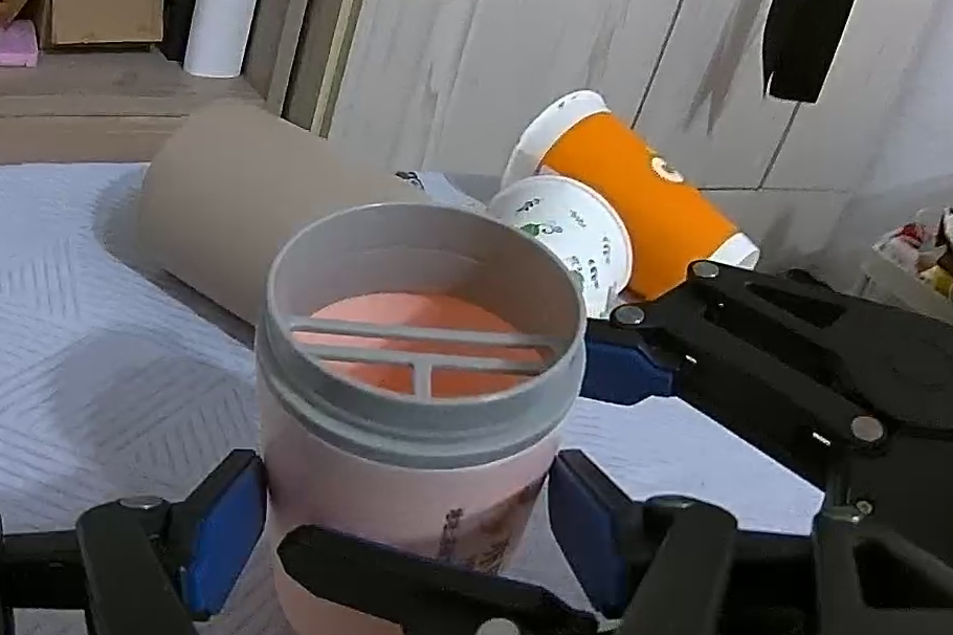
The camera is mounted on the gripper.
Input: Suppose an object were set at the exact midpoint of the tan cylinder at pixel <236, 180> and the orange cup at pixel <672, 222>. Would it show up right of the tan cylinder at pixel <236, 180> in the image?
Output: yes
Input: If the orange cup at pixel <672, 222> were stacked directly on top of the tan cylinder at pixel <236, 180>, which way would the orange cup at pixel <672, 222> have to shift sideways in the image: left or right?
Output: left
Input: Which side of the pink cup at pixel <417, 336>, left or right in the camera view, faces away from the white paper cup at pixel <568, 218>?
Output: left
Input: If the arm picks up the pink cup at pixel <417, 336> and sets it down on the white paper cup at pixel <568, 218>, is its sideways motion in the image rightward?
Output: yes
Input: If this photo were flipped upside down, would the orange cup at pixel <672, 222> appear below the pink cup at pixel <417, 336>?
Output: yes
